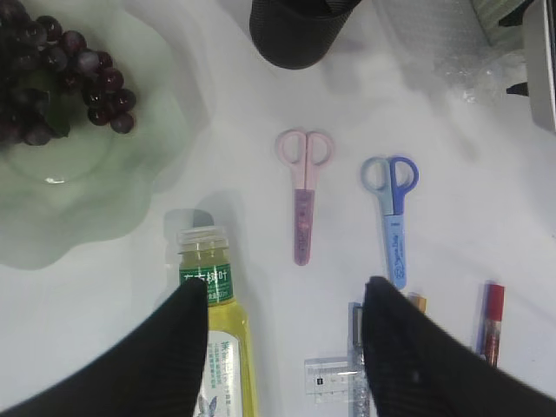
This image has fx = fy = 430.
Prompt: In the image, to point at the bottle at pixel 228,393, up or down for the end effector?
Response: down

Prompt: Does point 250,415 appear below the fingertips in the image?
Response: yes

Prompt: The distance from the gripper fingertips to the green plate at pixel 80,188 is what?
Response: 29.6cm

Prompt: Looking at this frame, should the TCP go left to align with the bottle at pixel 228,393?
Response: yes

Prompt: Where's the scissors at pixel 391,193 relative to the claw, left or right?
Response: right

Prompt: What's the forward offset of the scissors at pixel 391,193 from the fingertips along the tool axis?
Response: 27.3cm

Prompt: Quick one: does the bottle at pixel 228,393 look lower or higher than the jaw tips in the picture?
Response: lower

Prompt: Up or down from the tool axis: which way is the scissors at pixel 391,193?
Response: down

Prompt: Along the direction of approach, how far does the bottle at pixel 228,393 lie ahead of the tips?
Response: 13.6cm

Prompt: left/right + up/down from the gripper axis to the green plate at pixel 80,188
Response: 17.0cm to the left, 5.2cm down

